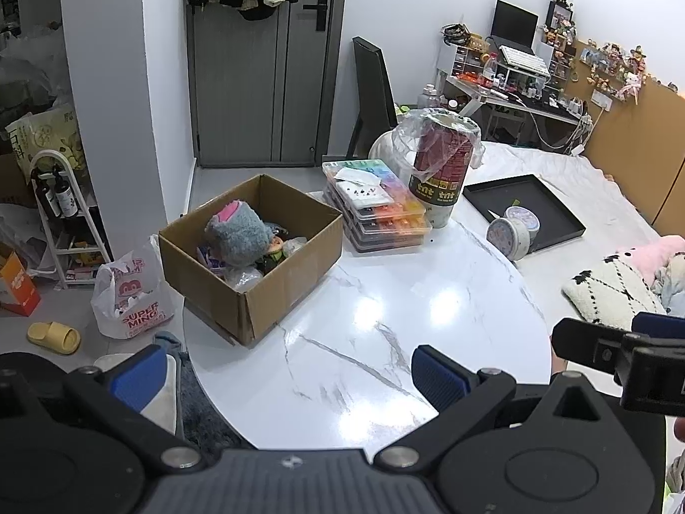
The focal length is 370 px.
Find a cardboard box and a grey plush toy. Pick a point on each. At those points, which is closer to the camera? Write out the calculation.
Cardboard box: pixel (248, 314), depth ≈ 40.6 cm
Grey plush toy: pixel (237, 233), depth ≈ 44.9 cm
Depths: 40.6 < 44.9
Answer: cardboard box
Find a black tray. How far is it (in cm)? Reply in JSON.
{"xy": [494, 196], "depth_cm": 123.6}
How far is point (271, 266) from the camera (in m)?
0.502
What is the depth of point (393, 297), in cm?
53.0
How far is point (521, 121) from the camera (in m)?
1.894
